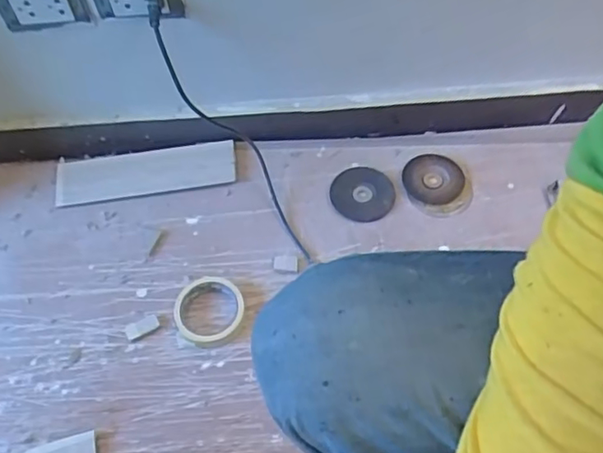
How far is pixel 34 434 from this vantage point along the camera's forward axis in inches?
30.09

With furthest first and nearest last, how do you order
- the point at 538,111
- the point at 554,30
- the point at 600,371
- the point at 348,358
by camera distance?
1. the point at 538,111
2. the point at 554,30
3. the point at 348,358
4. the point at 600,371

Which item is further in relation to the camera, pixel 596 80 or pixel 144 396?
pixel 596 80

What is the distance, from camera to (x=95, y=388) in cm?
79.7

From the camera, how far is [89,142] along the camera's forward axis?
3.279 ft

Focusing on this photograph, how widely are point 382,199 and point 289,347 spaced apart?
63.9 centimetres

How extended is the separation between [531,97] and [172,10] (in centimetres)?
56.2

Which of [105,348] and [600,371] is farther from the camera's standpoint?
[105,348]

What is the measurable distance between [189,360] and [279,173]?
1.096ft

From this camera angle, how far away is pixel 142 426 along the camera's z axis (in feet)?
2.520

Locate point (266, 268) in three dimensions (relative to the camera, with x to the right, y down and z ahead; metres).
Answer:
(-0.051, 0.063, 0.873)

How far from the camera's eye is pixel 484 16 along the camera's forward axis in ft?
2.576

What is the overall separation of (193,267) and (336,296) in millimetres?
582

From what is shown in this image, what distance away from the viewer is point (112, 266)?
89.6 cm

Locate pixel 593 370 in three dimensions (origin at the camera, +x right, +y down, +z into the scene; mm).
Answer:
(127, 63, 258)

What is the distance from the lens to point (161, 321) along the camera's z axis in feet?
2.751

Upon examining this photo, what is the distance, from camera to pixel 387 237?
0.916 metres

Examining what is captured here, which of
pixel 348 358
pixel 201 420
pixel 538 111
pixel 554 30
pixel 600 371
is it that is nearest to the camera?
pixel 600 371

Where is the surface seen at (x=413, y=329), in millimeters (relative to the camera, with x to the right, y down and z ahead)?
(60, 55, 316)

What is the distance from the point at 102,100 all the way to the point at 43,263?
0.889 ft

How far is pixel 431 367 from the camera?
1.011ft

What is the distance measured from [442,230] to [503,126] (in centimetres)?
22.5
